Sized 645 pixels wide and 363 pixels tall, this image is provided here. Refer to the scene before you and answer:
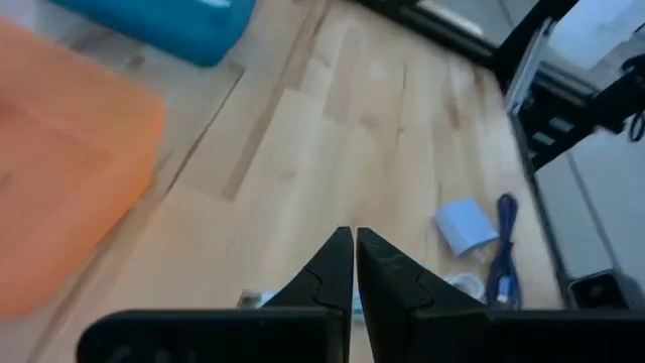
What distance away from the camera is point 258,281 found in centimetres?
22.0

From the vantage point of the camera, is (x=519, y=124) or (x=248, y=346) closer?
(x=248, y=346)

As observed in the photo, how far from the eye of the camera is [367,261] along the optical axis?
0.278 feet

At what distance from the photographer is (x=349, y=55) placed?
0.432m

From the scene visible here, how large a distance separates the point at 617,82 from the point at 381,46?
1.498 ft

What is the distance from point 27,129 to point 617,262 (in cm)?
252.2

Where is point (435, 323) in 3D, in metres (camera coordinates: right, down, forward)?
(0.016, 0.021, 0.048)

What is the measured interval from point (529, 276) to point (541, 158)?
18.44 inches

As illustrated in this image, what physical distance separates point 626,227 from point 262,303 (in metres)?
2.756

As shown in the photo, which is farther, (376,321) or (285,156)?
(285,156)

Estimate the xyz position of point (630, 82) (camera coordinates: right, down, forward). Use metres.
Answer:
(0.532, -0.179, 0.564)

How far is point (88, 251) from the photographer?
0.619 feet

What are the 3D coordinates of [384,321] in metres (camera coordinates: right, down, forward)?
(0.013, 0.030, 0.073)

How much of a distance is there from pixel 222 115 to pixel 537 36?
502 millimetres

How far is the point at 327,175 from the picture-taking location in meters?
0.296

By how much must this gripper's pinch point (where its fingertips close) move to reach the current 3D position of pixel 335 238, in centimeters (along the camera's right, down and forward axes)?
(-0.7, -0.3, -1.4)

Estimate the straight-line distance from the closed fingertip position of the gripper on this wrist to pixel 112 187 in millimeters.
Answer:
140

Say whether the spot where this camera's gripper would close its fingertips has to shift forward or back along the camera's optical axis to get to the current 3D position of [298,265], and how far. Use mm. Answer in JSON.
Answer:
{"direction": "forward", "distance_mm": 128}

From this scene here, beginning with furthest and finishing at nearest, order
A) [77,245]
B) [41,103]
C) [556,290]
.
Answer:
[556,290]
[41,103]
[77,245]

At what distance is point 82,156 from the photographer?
22.2 centimetres

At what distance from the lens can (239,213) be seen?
0.243m

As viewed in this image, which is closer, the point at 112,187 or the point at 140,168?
the point at 112,187

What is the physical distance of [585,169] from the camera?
2.345 meters

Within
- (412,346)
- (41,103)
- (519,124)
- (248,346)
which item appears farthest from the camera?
(519,124)

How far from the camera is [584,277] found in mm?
298

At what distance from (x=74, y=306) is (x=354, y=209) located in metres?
0.201

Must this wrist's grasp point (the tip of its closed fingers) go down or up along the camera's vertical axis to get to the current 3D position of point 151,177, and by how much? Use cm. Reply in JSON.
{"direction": "up", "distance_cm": 2.4}
